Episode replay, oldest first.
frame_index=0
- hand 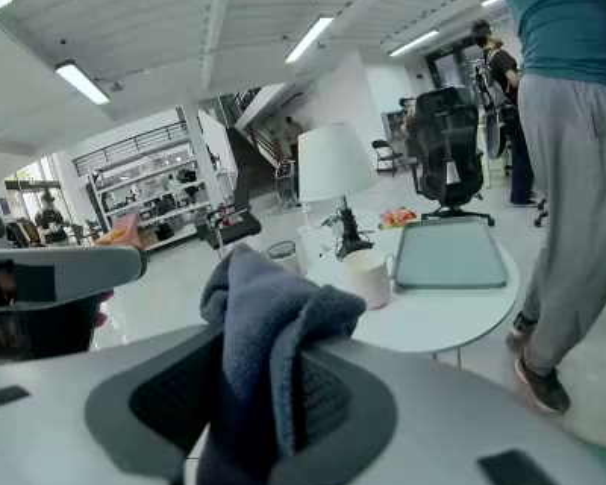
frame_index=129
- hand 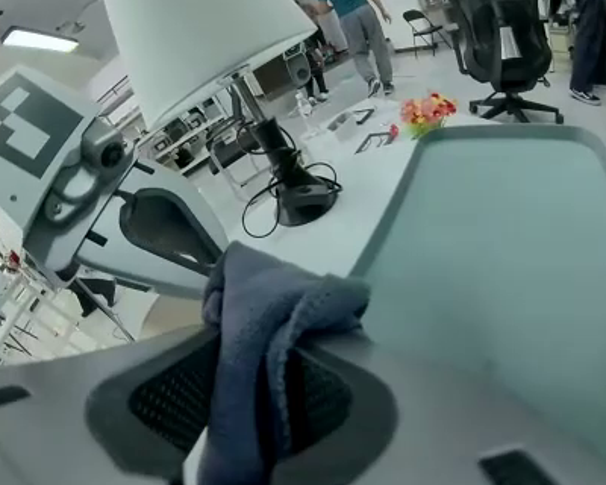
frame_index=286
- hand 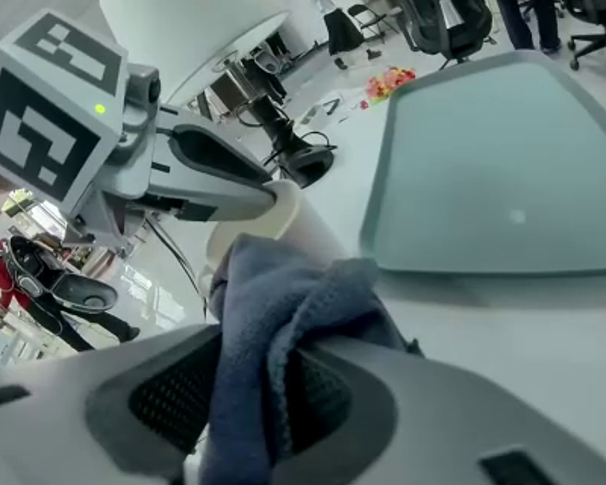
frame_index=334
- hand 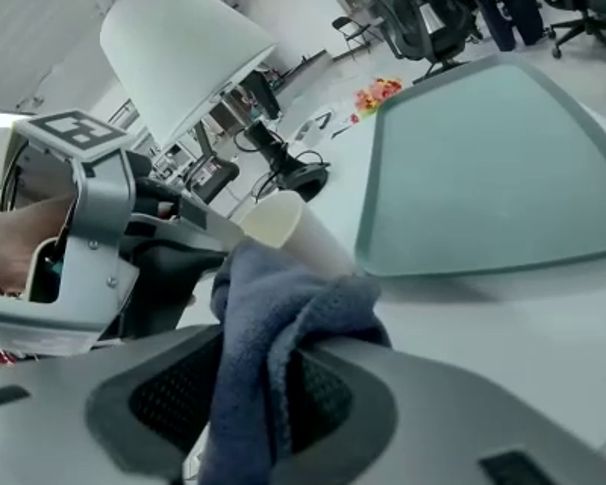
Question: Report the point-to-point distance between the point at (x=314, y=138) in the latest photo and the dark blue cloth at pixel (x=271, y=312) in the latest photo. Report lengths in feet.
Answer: 3 feet

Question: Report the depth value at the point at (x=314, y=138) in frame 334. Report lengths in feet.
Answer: 3 feet

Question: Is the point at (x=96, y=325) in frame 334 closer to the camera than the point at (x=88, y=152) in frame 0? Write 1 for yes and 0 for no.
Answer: 1

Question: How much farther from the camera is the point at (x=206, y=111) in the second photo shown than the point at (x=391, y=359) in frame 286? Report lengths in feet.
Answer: 10 feet

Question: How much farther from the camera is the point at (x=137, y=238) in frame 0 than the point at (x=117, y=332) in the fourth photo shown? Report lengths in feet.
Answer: 10 feet

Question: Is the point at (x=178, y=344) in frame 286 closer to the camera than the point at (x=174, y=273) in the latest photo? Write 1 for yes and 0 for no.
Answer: 1

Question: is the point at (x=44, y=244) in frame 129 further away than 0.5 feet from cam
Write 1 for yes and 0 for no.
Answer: 0

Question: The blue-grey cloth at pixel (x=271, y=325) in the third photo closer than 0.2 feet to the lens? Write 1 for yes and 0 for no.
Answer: 0

